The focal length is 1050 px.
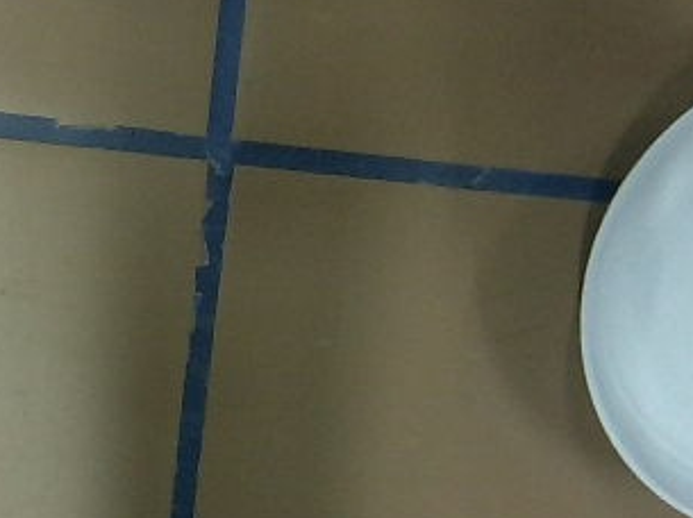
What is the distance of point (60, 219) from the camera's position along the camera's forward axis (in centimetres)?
43.5

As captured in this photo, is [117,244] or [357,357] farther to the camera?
[357,357]

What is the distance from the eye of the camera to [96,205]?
1.434 feet

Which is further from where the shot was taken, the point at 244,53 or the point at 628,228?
the point at 628,228

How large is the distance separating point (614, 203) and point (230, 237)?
16.3 centimetres

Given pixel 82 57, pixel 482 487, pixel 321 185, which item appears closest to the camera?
pixel 82 57

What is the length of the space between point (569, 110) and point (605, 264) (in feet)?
0.224

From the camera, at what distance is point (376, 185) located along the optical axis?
0.458m

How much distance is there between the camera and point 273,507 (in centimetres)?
47.7

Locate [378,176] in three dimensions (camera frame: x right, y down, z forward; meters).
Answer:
(0.013, -0.036, 0.457)

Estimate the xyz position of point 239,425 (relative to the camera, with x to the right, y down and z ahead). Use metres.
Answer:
(-0.047, 0.074, 0.467)

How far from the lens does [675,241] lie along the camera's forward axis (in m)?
0.482

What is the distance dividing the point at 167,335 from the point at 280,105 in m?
0.111

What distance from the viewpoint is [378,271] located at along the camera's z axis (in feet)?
1.527

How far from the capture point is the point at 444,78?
45.4 centimetres

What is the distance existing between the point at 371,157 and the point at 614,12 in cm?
12.0

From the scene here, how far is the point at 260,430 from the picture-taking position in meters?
0.469

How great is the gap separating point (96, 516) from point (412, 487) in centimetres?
14.3

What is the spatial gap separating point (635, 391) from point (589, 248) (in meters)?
0.065

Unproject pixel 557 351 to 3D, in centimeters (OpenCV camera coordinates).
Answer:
(9.3, 4.1, 48.7)

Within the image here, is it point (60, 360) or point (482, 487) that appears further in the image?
point (482, 487)

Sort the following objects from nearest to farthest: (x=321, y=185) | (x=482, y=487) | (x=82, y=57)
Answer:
(x=82, y=57), (x=321, y=185), (x=482, y=487)

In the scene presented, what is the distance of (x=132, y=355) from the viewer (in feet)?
1.483
